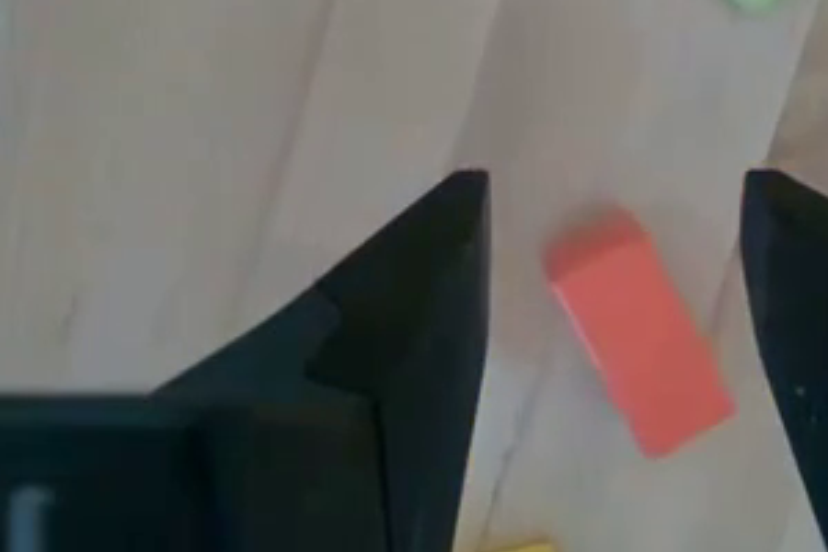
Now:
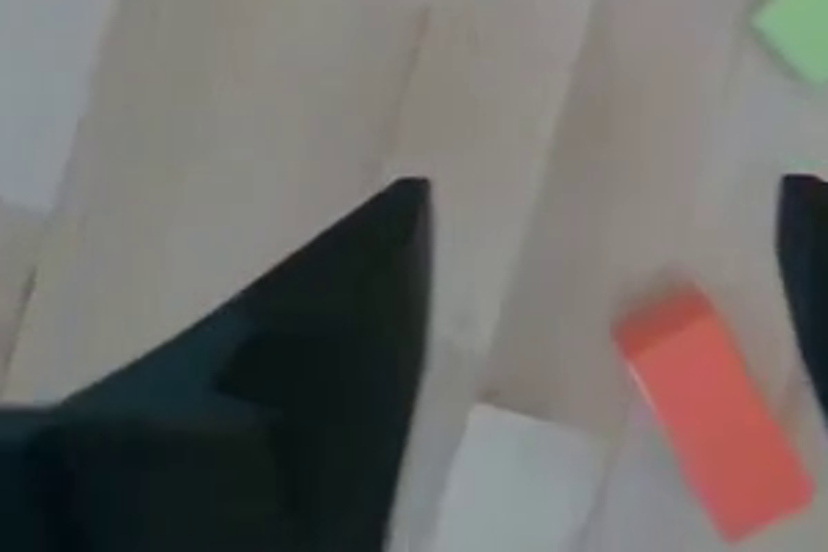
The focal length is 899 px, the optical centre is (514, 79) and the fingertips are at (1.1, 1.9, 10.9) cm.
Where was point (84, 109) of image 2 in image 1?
out of view
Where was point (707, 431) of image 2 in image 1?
[632, 351]
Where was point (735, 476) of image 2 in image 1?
[658, 394]
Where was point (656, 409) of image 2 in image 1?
[582, 332]
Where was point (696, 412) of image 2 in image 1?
[622, 333]
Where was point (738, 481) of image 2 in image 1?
[661, 400]
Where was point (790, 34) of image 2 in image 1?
out of view
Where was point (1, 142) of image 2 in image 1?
out of view
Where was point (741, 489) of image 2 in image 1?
[664, 408]
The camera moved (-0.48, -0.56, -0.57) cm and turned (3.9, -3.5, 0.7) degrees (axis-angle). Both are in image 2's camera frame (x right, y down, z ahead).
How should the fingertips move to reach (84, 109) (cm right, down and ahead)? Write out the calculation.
In image 1: out of view, so can't triangulate
Estimated depth ~ 28.0 cm
Right of the camera = (x - centre x) * depth / focal length = (84 - 514) * 28.0 / 899 = -13.4 cm
Down from the camera = (y - centre y) * depth / focal length = (109 - 79) * 28.0 / 899 = 0.9 cm
Offset = (right, down, depth) - fingertips = (-13.4, 0.9, 28.0) - (1.1, 1.9, 10.9) = (-14.5, -1.0, 17.1) cm
Would closing now pinch that exact spot? no
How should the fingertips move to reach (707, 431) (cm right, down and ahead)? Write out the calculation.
In image 1: (632, 351)
Lens distortion: small, but the shift is too small to rely on once the turn is undone
Estimated depth ~ 24.9 cm
Right of the camera = (x - centre x) * depth / focal length = (707 - 514) * 24.9 / 899 = 5.3 cm
Down from the camera = (y - centre y) * depth / focal length = (431 - 79) * 24.9 / 899 = 9.7 cm
Offset = (right, down, depth) - fingertips = (5.3, 9.7, 24.9) - (1.1, 1.9, 10.9) = (4.2, 7.8, 14.0) cm
Would closing now pinch that exact spot? no
